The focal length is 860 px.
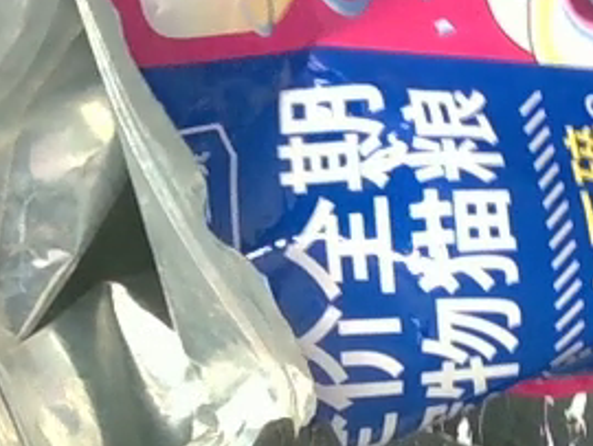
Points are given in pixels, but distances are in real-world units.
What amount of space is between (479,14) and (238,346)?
8.9 centimetres

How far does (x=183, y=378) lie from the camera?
15.1cm

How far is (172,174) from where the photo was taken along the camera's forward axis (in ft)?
0.465

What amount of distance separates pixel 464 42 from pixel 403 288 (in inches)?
2.15

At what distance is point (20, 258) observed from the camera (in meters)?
0.149

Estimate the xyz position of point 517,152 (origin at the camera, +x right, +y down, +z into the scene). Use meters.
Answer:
(0.045, -0.014, 0.178)

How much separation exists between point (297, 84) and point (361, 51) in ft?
0.052

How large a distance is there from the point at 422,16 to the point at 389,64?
0.041ft

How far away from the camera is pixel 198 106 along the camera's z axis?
6.31 inches

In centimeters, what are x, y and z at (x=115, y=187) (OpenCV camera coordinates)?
(-3.2, -0.6, 15.4)

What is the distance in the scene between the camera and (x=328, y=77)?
17.3 centimetres

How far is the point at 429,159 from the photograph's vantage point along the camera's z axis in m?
0.172

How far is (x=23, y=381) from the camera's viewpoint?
145 millimetres

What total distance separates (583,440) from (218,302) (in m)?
0.283

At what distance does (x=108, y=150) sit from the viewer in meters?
0.153

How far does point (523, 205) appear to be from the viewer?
17.5cm

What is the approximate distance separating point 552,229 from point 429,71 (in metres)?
0.041

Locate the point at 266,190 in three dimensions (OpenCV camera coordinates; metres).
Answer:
(-0.005, -0.006, 0.162)
